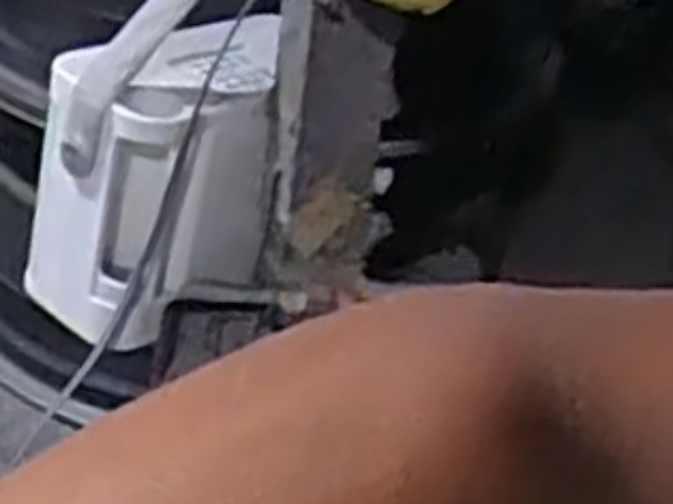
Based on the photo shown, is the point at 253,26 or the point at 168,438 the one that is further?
the point at 253,26

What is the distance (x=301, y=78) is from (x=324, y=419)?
0.491 metres

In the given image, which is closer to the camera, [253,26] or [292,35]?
[292,35]

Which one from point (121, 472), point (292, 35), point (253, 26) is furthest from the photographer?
point (253, 26)

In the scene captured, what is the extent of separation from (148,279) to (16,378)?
424 millimetres

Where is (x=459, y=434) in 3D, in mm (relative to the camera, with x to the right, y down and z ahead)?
(23, 35, 265)

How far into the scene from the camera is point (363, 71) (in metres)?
0.732

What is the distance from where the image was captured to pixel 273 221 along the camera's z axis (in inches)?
30.88

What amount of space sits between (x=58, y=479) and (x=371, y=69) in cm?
51.8

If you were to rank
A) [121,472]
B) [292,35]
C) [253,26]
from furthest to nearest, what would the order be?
[253,26], [292,35], [121,472]

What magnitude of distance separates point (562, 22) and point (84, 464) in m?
1.084

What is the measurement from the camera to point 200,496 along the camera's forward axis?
0.236 metres

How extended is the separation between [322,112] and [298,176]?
43 mm

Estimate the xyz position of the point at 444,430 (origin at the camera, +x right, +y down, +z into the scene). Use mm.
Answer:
(21, 34, 265)

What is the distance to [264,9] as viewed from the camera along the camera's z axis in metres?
0.857

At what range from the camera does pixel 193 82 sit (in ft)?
2.518

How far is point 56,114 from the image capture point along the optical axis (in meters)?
0.752

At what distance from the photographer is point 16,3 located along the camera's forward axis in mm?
999

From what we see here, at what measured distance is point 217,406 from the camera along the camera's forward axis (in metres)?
0.247

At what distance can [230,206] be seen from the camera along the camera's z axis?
0.775m

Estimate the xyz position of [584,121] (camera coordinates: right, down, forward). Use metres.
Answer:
(0.242, -0.129, 1.341)
